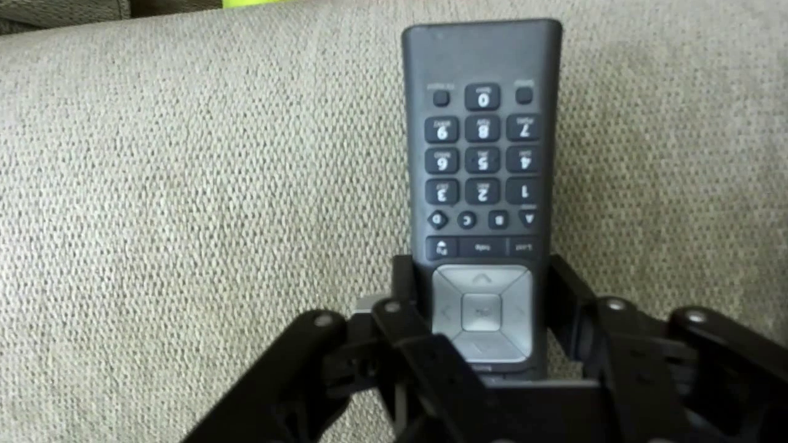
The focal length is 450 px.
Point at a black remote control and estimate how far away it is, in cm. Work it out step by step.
Pixel: (480, 65)
Edges: (411, 199), (551, 199)
Span in pixels = 551 - 411 = 140 px
Physical span ≈ 4.5 cm
Distance from the camera = focal length × physical span / span in pixels = 450 × 4.5 / 140 = 14.5 cm
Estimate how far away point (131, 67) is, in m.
0.211
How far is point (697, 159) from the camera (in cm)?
17.2
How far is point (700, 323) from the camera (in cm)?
11.4
